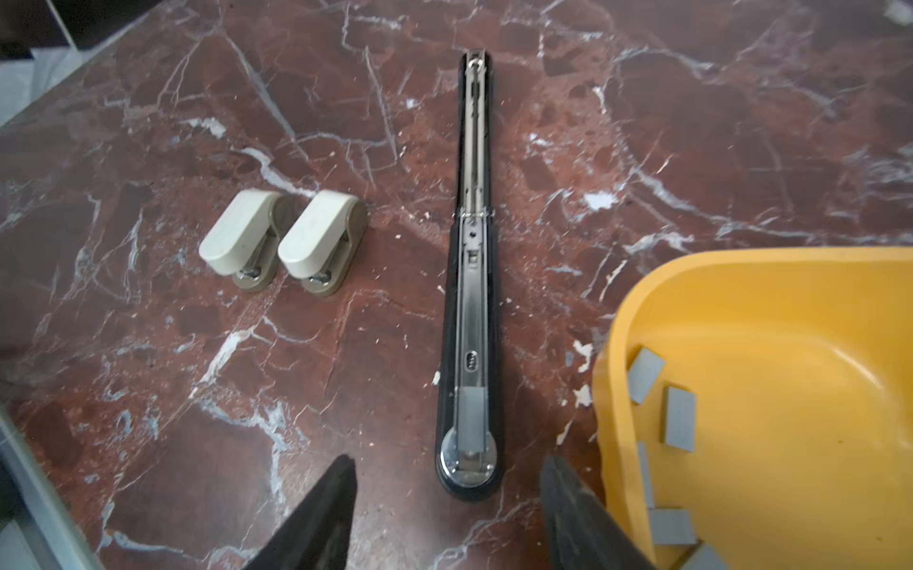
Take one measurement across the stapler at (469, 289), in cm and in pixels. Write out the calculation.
Physical size ≈ 28.2 cm
Edge pixels: (469, 52), (469, 500)
Size in the image = 500 - 52 = 448 px
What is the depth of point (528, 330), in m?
0.194
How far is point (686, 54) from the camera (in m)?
0.262
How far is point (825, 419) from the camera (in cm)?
15.8
